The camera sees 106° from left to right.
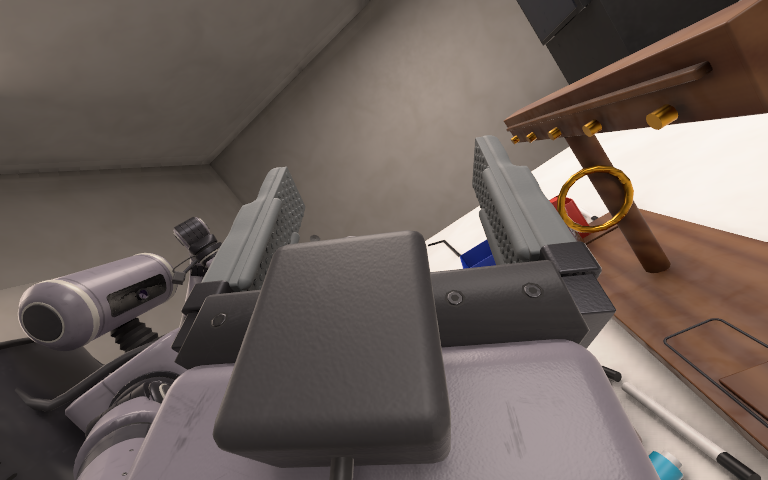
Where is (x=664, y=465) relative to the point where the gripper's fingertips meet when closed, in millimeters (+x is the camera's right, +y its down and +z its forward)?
(287, 265, 141)

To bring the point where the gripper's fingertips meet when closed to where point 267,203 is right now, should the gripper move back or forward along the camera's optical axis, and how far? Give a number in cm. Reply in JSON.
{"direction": "back", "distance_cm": 2.6}

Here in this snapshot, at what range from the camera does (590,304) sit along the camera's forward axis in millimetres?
73

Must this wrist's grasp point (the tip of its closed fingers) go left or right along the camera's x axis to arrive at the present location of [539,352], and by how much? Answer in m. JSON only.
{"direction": "right", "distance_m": 0.032}

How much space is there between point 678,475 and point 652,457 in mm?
20

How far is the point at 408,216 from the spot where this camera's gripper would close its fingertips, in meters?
3.700

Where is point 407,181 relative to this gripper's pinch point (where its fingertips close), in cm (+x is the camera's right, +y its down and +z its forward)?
(30.2, -71.5, 354.7)

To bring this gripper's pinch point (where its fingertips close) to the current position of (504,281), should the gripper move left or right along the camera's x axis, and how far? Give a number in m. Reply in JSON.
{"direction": "right", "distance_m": 0.030}

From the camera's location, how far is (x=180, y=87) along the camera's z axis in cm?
248.5

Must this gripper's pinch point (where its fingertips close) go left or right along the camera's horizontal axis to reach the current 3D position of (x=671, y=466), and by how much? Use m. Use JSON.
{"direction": "right", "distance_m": 0.293}

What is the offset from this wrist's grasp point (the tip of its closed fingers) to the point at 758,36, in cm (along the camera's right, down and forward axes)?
(22.6, -8.8, 1.9)

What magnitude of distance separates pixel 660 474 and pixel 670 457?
23 millimetres

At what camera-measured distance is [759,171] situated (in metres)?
0.573

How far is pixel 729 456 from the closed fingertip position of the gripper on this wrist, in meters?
0.434

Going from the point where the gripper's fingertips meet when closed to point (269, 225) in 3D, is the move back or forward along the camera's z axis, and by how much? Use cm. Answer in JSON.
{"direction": "back", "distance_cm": 3.5}

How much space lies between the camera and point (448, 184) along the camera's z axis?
3636mm

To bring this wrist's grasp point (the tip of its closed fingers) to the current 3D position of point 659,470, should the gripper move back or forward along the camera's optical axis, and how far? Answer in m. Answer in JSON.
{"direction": "forward", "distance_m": 0.140}

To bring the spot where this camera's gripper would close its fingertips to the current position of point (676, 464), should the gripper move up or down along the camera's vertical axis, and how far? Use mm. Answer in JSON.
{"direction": "down", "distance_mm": 265}

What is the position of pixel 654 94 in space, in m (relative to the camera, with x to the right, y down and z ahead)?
(0.237, -0.128, 0.253)

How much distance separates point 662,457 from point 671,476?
1.5 centimetres
